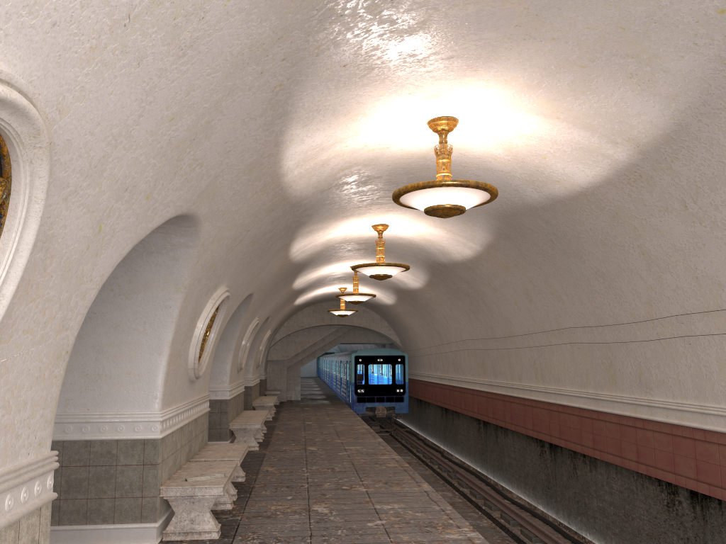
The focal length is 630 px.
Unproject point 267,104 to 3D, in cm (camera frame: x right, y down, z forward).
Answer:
(-65, -114, 429)

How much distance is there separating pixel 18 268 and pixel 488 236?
801cm

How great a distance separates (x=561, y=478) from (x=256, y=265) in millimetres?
6137

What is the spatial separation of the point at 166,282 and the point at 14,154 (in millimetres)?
3785

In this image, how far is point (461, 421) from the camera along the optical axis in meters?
16.9

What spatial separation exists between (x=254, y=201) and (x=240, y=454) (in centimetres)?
369

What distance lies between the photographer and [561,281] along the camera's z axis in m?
9.04

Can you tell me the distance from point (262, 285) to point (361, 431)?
5563 mm

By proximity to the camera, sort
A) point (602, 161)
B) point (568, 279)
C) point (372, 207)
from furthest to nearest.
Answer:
point (372, 207) → point (568, 279) → point (602, 161)

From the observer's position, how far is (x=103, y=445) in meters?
6.02

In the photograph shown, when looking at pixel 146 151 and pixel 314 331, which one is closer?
pixel 146 151

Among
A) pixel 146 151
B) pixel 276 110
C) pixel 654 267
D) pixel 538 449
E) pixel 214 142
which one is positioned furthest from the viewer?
pixel 538 449

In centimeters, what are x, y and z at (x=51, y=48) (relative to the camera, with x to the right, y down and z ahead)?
(-107, -77, 216)

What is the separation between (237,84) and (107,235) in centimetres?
115

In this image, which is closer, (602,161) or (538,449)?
(602,161)

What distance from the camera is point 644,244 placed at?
671cm

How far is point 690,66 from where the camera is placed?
437 centimetres

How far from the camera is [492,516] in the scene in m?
11.2

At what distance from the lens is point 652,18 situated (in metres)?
4.06

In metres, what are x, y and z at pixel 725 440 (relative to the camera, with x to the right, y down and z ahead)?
(3.62, 1.69, 6.28)

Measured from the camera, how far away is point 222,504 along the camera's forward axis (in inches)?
287

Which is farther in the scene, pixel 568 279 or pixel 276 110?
pixel 568 279

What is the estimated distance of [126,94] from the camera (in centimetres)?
281
